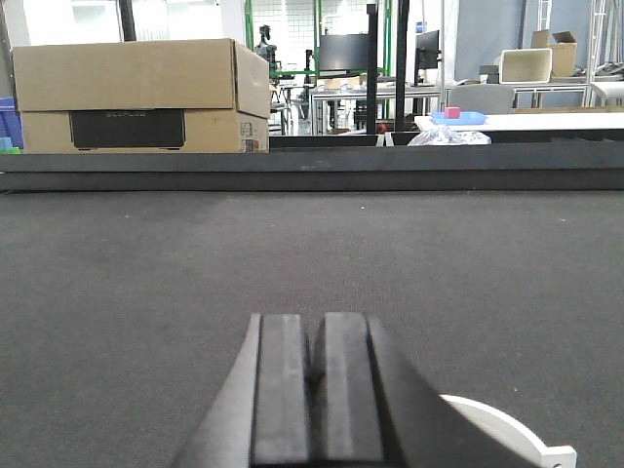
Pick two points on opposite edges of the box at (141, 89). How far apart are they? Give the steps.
Physical size ~ 21.1 cm
Edge pixels: (141, 41), (142, 151)
Size in the image = sqrt((142 - 141)**2 + (151 - 41)**2) = 110 px
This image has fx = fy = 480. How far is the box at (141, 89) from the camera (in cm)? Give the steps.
Distance from the camera = focal length * physical size / size in the image = 480 * 21.1 / 110 = 92.1 cm
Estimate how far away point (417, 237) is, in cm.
67.7
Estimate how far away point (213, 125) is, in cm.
95.5
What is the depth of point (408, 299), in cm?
50.3
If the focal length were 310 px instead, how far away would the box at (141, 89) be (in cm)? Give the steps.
Distance from the camera = focal length * physical size / size in the image = 310 * 21.1 / 110 = 59.5 cm
